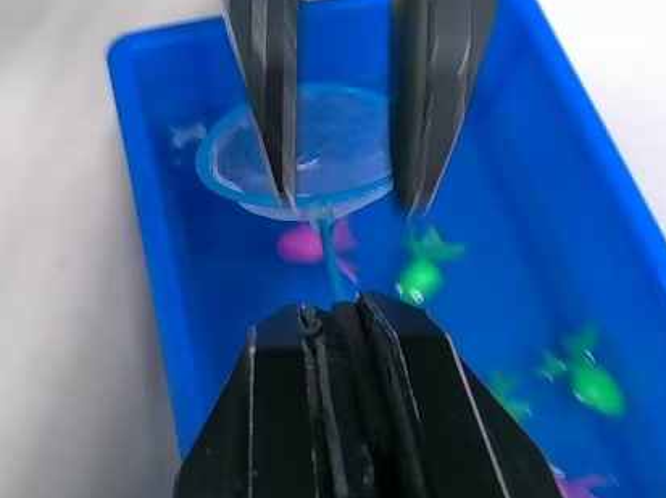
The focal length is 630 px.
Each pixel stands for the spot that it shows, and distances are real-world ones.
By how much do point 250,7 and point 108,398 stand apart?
19.0 cm

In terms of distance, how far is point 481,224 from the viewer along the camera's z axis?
11.42 inches

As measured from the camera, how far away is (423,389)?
0.067m

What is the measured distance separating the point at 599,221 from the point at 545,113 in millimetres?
52

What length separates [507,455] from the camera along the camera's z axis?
0.206ft

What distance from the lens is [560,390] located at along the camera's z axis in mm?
262

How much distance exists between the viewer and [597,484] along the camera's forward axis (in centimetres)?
24.8

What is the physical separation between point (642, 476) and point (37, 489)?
23.5 centimetres

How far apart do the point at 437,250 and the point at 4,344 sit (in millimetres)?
193

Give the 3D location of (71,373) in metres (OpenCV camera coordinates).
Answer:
(-0.110, 0.052, 0.259)

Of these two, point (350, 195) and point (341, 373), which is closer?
point (341, 373)

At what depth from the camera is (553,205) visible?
0.896 feet

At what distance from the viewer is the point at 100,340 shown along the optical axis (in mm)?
265

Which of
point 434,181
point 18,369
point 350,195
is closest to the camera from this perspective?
point 434,181

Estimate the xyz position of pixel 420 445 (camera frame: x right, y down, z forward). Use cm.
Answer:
(0.8, 1.9, 6.1)

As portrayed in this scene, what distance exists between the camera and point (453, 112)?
119 millimetres

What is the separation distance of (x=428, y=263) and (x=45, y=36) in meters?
0.242

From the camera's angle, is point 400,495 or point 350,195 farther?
point 350,195

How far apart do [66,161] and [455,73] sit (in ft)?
0.785

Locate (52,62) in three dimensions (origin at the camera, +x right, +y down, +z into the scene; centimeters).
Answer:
(-15.0, -10.0, 33.1)

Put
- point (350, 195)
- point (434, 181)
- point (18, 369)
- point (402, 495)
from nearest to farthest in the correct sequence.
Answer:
point (402, 495), point (434, 181), point (350, 195), point (18, 369)

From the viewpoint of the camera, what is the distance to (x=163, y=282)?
0.704 ft

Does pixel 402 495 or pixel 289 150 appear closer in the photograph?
pixel 402 495
